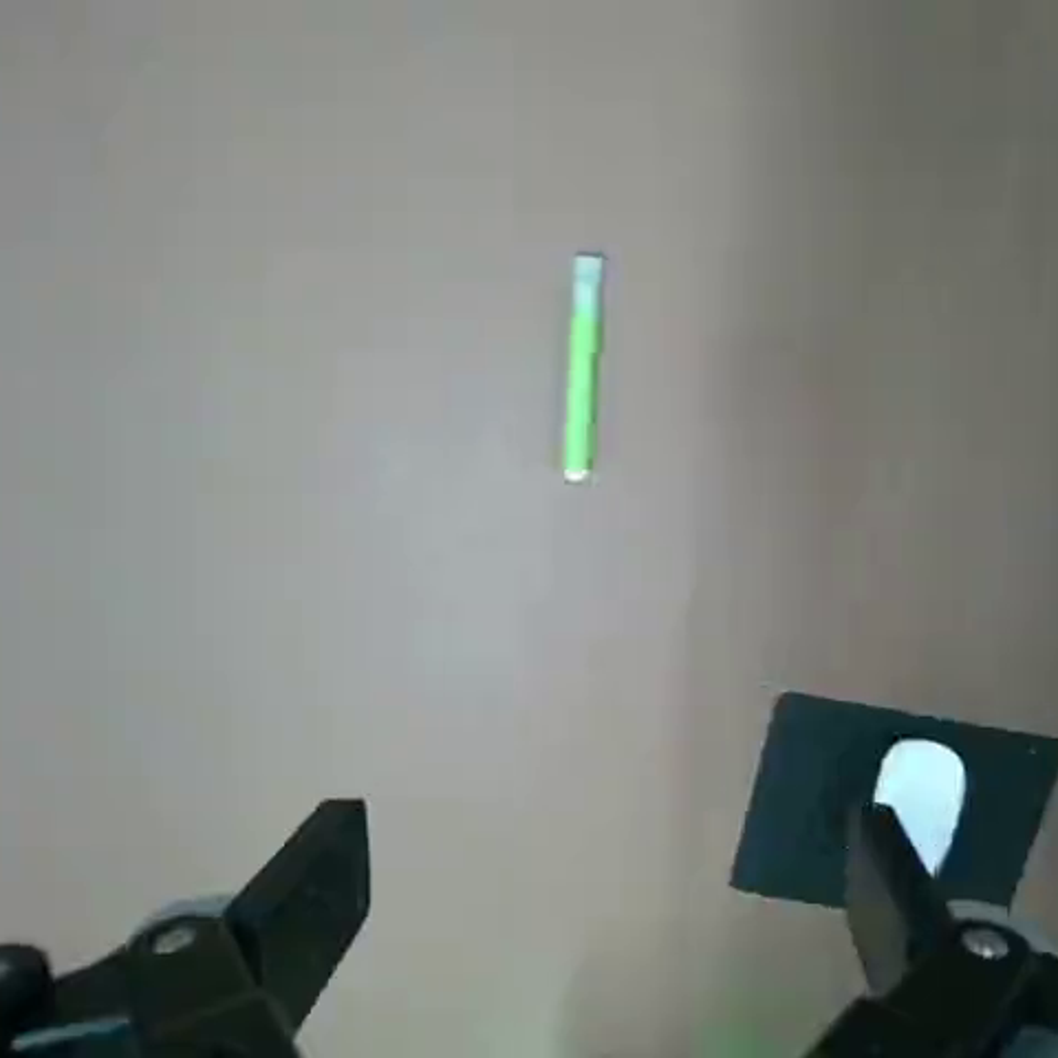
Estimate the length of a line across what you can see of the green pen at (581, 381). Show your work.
True size ≈ 13.5 cm
Endpoints: (576, 482), (589, 255)
Size in the image = √((589 − 576)² + (482 − 255)²) = 227 px
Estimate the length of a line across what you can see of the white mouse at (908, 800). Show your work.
True size ≈ 6.3 cm
Endpoints: (875, 790), (960, 816)
Size in the image = √((960 − 875)² + (816 − 790)²) = 89 px
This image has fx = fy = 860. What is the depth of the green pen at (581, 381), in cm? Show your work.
Depth = focal length × true size / size in the image = 860 × 13.5 / 227 = 51.1 cm
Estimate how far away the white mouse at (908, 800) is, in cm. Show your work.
Depth = focal length × true size / size in the image = 860 × 6.3 / 89 = 60.9 cm
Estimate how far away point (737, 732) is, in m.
0.587
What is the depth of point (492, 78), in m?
0.475
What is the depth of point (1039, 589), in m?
0.559
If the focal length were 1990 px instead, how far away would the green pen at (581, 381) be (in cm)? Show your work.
Depth = focal length × true size / size in the image = 1990 × 13.5 / 227 = 118.3 cm
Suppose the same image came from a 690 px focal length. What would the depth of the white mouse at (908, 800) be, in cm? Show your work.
Depth = focal length × true size / size in the image = 690 × 6.3 / 89 = 48.8 cm
